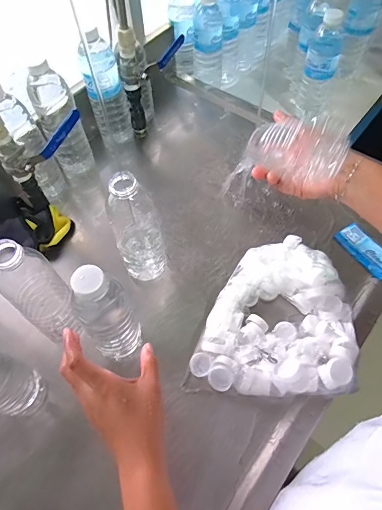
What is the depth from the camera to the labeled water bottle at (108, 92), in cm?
65.2
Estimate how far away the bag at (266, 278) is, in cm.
52.3
